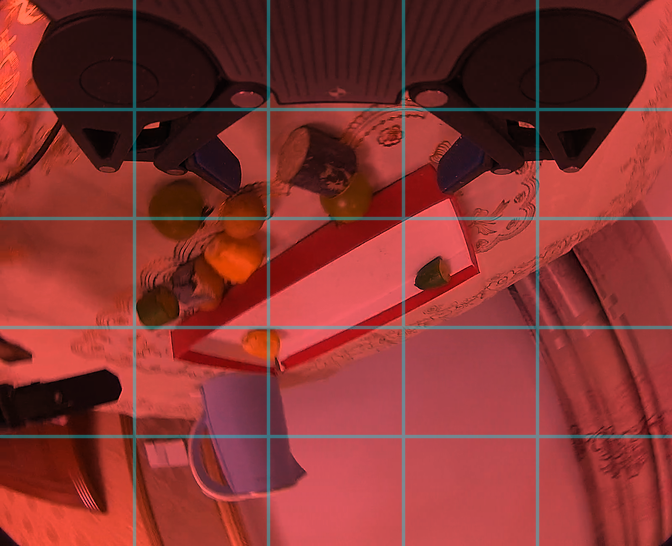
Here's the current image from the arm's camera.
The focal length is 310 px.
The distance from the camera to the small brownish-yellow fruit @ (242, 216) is 186 millimetres.
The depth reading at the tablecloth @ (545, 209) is 338 millimetres.
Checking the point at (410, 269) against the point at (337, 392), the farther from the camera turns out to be the point at (337, 392).
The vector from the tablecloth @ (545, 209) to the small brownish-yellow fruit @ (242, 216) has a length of 363 millimetres.
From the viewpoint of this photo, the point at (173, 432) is 880 millimetres away.
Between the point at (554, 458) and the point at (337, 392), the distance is 949 millimetres.
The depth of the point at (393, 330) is 535 millimetres.
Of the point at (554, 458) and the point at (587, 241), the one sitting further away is the point at (554, 458).
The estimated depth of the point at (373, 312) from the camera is 397 millimetres.
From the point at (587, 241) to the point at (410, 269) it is 651 millimetres.
